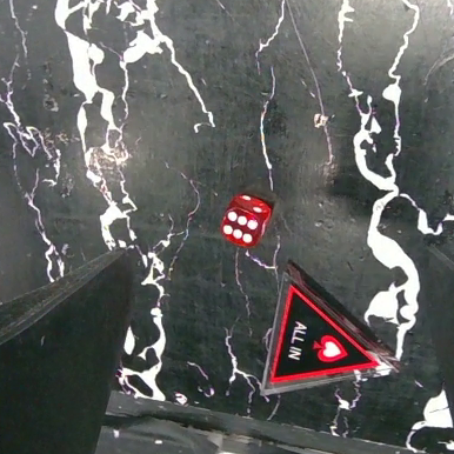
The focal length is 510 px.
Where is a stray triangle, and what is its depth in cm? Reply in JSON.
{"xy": [326, 348], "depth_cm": 24.2}
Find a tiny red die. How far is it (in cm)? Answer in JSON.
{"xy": [251, 211], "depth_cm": 22.2}
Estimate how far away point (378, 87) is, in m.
0.210
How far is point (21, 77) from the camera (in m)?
0.246
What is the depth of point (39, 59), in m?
0.241
